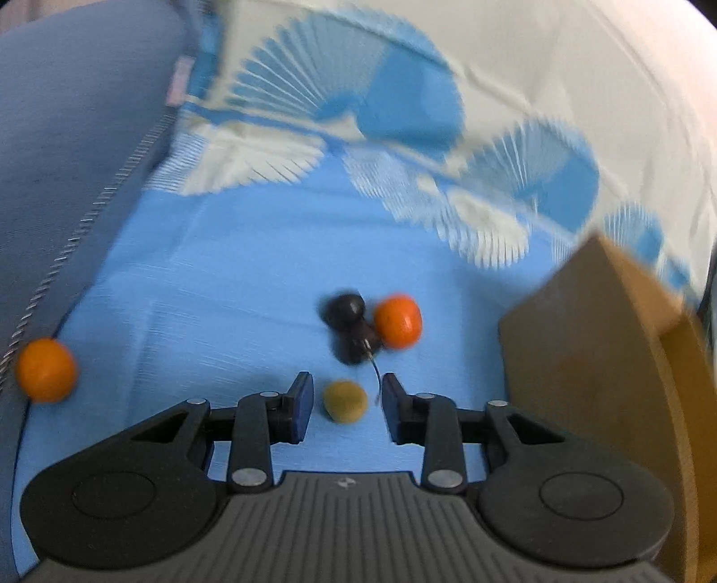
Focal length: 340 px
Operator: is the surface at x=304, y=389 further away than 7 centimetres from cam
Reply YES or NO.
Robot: YES.
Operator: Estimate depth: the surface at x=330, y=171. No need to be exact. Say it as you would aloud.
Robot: Thirty-five centimetres.
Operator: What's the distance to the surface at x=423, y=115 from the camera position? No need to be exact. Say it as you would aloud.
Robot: Thirty-five centimetres.
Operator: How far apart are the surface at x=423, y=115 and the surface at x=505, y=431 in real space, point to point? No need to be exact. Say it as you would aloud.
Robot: Thirty-seven centimetres.
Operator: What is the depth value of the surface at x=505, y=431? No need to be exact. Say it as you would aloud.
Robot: Seven centimetres.
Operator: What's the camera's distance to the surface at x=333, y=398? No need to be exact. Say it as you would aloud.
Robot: Nineteen centimetres.
